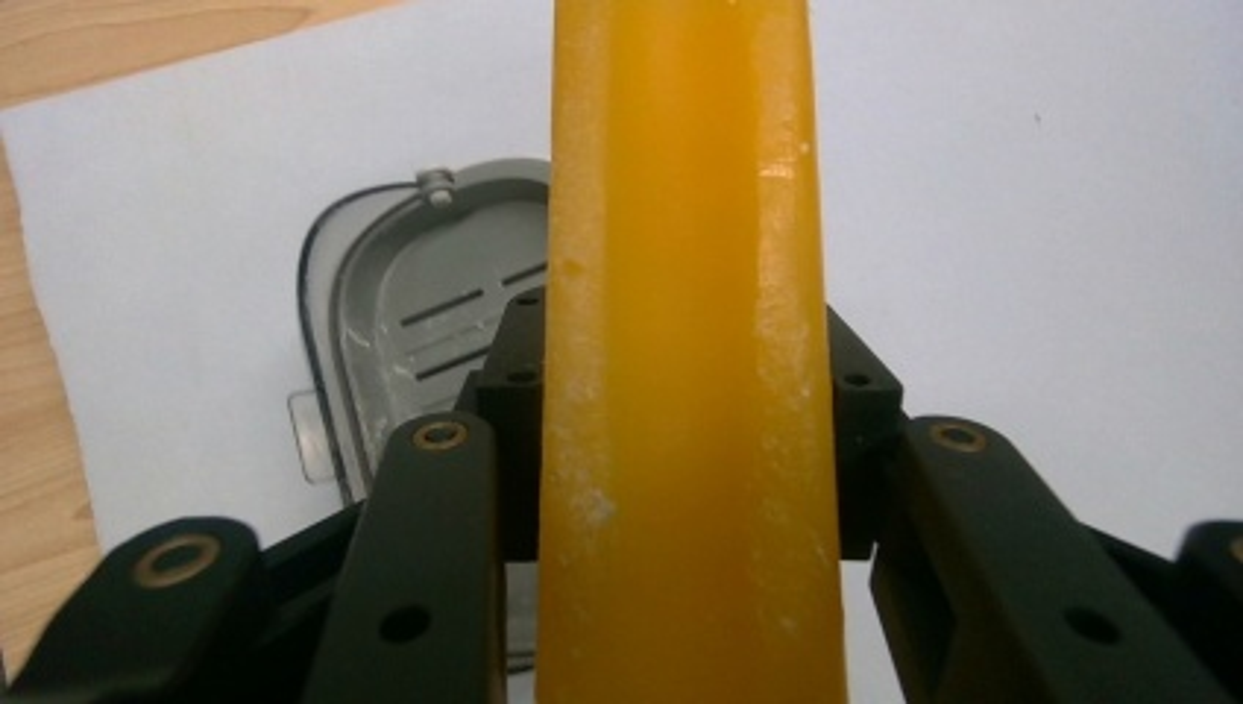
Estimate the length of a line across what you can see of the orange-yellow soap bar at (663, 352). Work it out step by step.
True size ~ 3.3 cm
Edge pixels: (546, 352), (825, 352)
Apparent size = 825 - 546 = 279 px
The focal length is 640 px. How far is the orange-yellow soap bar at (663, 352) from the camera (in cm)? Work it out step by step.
Distance = focal length * true size / apparent size = 640 * 3.3 / 279 = 7.6 cm
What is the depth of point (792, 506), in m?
0.071
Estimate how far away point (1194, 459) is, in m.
0.222
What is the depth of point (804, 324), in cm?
7.5
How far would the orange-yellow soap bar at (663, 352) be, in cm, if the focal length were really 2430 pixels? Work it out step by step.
Distance = focal length * true size / apparent size = 2430 * 3.3 / 279 = 28.7 cm
